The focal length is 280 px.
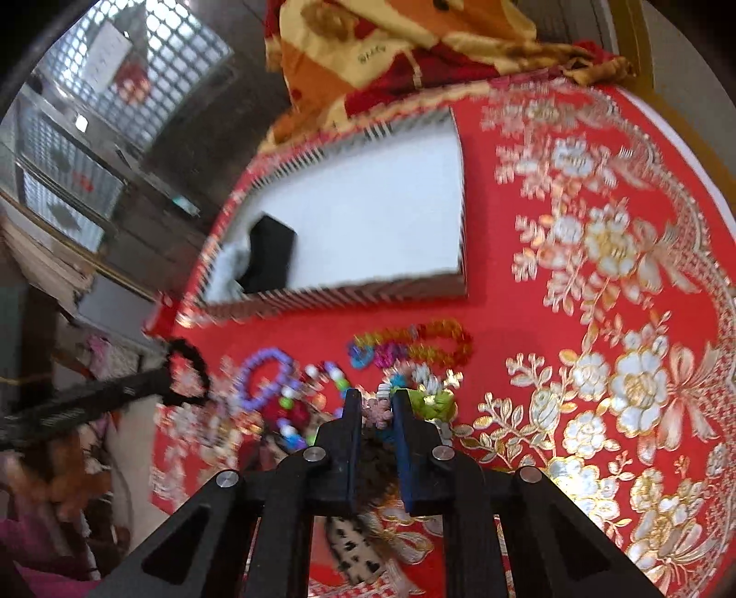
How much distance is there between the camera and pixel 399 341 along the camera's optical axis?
20.2 cm

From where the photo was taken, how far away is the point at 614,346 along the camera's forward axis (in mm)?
130

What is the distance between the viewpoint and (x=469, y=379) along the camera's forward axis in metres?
0.172

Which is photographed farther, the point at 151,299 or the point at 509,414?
the point at 151,299

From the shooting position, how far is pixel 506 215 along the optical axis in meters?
0.202

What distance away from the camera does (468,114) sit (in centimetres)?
27.8

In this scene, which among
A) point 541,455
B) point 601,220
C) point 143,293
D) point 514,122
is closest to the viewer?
point 541,455

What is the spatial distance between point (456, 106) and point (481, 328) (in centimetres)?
33.2

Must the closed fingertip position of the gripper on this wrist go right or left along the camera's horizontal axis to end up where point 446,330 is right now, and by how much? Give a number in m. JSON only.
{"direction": "right", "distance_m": 0.049}

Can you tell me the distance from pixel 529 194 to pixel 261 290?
0.259m

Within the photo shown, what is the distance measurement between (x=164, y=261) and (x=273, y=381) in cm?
186.7

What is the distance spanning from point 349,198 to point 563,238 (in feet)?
0.738

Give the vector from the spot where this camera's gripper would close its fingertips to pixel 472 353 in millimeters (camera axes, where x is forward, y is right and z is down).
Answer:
(48, 65, -18)

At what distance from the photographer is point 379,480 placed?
0.149 meters

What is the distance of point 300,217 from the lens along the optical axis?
32.8 centimetres

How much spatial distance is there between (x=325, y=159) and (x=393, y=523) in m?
0.409

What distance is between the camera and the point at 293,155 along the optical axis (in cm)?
45.0

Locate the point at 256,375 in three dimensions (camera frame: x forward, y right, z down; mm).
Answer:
(262, -113, 49)

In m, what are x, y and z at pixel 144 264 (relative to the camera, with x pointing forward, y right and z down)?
(1.580, -1.695, -0.463)

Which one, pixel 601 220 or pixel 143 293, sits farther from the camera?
pixel 143 293

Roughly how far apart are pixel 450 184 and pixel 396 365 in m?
0.176

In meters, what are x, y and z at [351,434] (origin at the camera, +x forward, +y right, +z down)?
(0.089, -0.006, 0.035)

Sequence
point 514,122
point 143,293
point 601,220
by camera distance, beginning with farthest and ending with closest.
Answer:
point 143,293, point 514,122, point 601,220

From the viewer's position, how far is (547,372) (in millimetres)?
148

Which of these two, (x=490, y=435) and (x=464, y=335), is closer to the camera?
(x=490, y=435)

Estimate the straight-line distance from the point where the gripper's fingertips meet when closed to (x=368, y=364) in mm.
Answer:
81

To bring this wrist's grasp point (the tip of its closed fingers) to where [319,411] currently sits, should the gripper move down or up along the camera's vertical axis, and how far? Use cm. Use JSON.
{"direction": "down", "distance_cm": 2.9}
